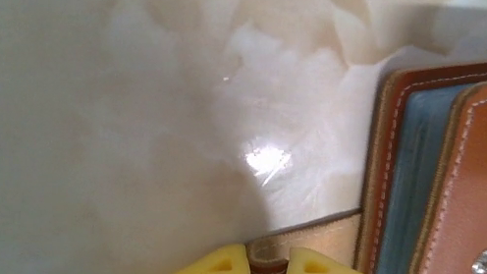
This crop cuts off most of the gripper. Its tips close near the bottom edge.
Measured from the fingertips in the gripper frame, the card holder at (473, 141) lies 0.05 m to the right, 0.03 m up and 0.01 m forward.
